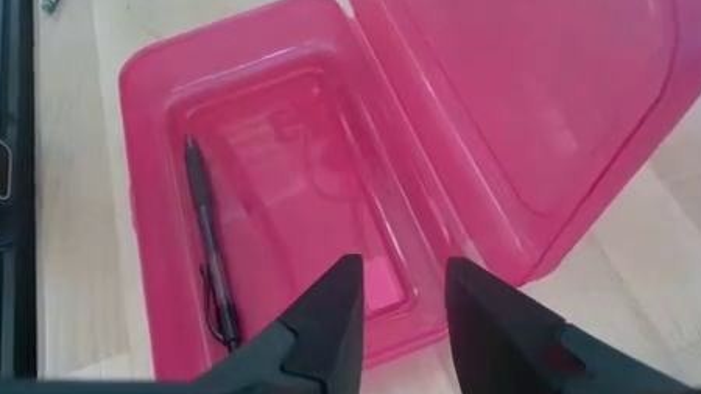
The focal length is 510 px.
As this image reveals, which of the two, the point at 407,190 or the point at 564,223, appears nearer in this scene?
the point at 564,223

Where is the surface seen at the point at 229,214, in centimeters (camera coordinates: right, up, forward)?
(-6.7, -1.0, 28.2)

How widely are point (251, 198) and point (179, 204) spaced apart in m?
0.039

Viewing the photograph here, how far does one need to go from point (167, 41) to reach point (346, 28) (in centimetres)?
10.7

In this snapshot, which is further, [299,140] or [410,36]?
[299,140]

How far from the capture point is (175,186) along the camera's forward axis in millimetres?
286

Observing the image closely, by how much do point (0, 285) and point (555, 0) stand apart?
303 millimetres

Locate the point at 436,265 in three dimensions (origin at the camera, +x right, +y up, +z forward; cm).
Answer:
(4.2, -3.4, 24.7)

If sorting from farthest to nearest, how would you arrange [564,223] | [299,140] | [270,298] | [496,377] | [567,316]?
[299,140], [270,298], [567,316], [564,223], [496,377]

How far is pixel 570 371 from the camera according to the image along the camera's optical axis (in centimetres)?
6.1

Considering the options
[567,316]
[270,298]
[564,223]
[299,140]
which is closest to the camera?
[564,223]

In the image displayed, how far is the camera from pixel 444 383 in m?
0.221

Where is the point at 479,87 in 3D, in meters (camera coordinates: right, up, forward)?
(0.054, 0.046, 0.214)

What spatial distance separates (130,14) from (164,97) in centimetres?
11.5

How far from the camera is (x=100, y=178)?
1.014ft

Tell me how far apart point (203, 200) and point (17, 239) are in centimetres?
11.3

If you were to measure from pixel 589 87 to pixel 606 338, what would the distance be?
0.129 m

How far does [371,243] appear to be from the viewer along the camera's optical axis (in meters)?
0.260

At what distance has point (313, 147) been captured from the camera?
0.972 feet

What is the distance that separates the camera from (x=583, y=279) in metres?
0.235

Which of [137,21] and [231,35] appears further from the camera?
[137,21]

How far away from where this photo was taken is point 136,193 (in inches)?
9.63

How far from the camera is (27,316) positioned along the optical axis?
0.268 meters
